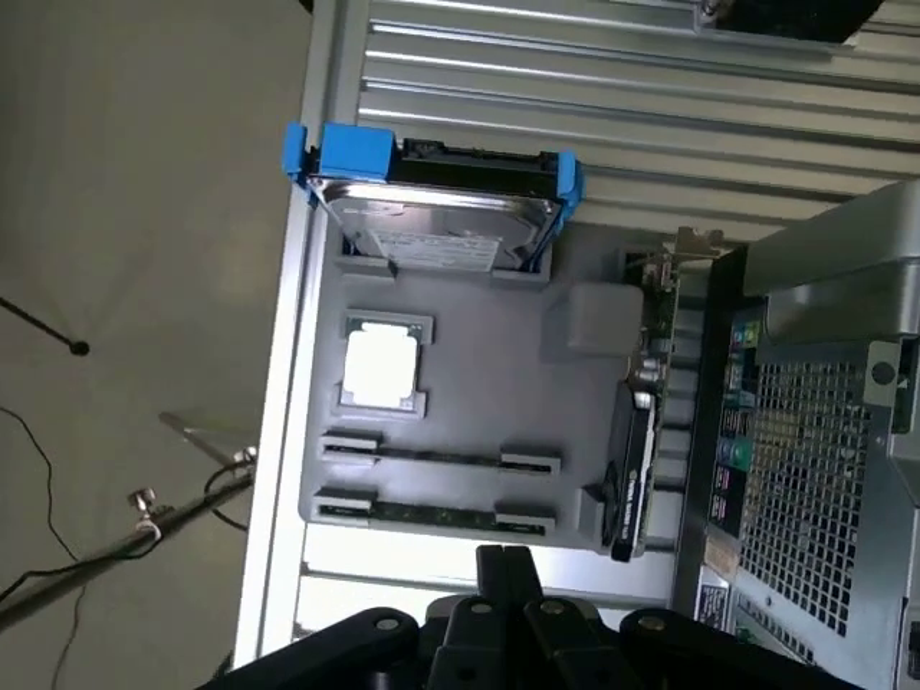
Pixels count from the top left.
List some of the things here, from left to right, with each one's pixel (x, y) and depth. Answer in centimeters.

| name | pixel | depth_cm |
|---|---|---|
| hard drive | [417, 203] | 22.2 |
| gray plastic tray | [541, 429] | 35.9 |

